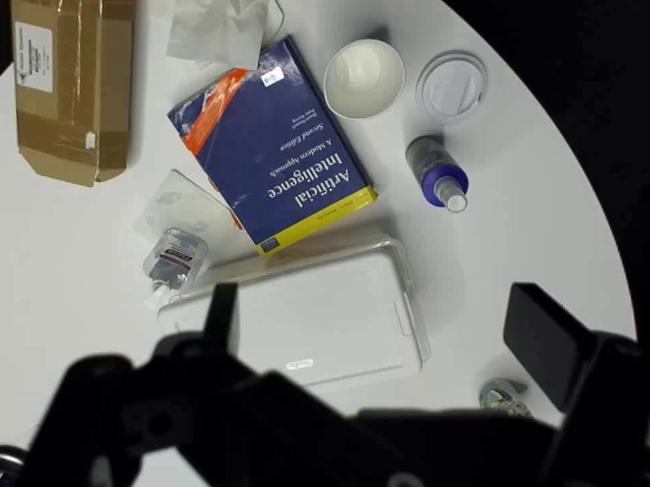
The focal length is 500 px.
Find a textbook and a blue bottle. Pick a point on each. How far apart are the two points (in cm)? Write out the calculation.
Textbook: pixel (282, 146), depth ≈ 64.8 cm
Blue bottle: pixel (436, 172), depth ≈ 54.1 cm
Difference across the image ≈ 17.4 cm
Depth difference = 64.8 − 54.1 = 10.7 cm
Total distance = √(difference across the image² + depth difference²) = √(17.4² + 10.7²) = 20.4 cm
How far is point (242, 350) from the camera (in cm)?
69.9
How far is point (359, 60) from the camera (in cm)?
62.3
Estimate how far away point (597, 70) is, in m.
1.292
